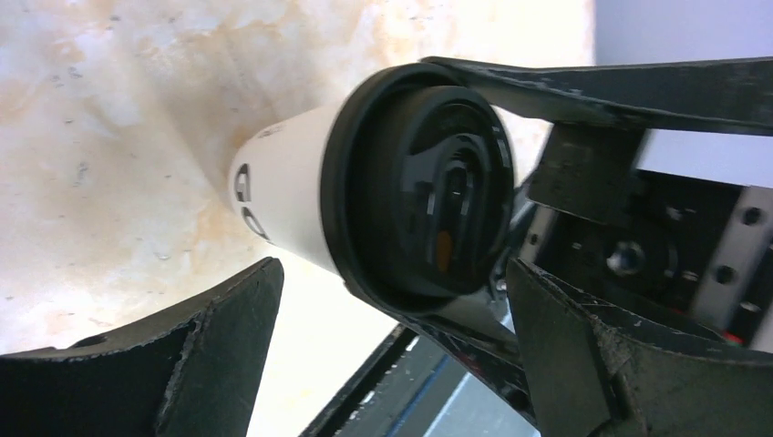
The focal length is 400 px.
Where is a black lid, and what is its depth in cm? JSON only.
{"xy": [417, 186], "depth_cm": 12.1}
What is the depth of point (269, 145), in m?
0.167
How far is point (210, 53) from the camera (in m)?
0.192
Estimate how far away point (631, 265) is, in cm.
15.8
